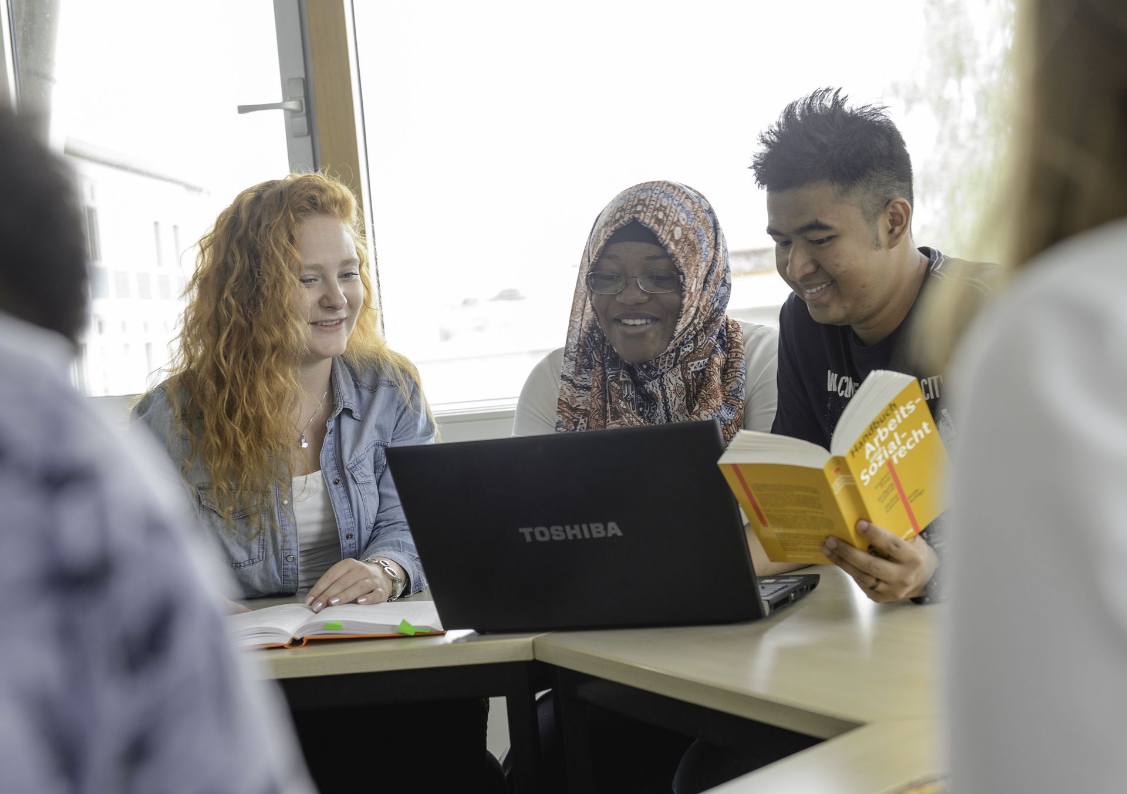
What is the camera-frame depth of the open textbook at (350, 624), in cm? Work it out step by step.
Edges: (233, 631), (437, 612)
True size parallel to the image plane ≈ 28.0 cm
Apparent size = √((437 − 233)² + (631 − 612)²) = 205 px
Focal length ≈ 1020 px
Distance from the camera = focal length × true size ÷ apparent size = 1020 × 28.0 ÷ 205 = 139.3 cm
